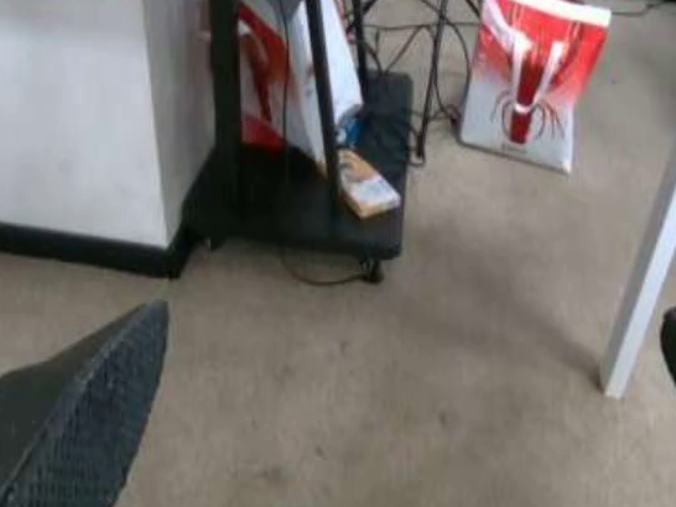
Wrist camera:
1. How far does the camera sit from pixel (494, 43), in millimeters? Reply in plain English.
Measured from the camera, pixel (494, 43) is 1455 mm away.
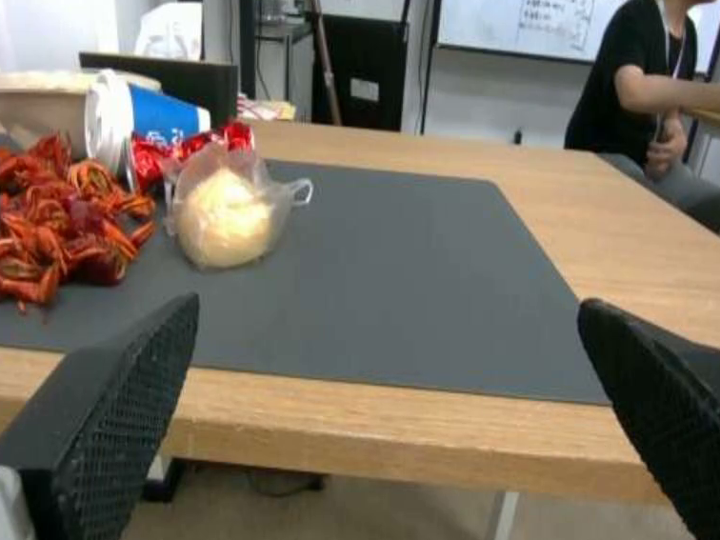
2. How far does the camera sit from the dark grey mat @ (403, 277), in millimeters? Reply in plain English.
Measured from the camera, the dark grey mat @ (403, 277) is 363 mm away.
